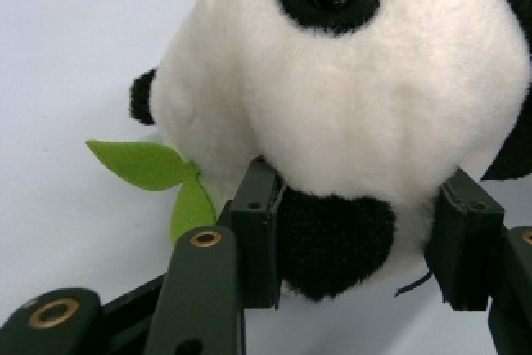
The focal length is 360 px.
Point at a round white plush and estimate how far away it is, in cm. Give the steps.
Location: (374, 107)
Edge pixels: (189, 17), (495, 153)
Apparent span = sqrt((495 - 189)^2 + (153 - 17)^2) = 335 px
Real span ≈ 9.5 cm
Distance from the camera = focal length * real span / apparent span = 360 * 9.5 / 335 = 10.2 cm
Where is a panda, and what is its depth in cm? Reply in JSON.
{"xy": [380, 76], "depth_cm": 9.8}
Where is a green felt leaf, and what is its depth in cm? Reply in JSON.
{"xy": [151, 172], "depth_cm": 13.7}
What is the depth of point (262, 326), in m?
0.139
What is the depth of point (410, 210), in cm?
9.1
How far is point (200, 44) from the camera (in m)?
0.110
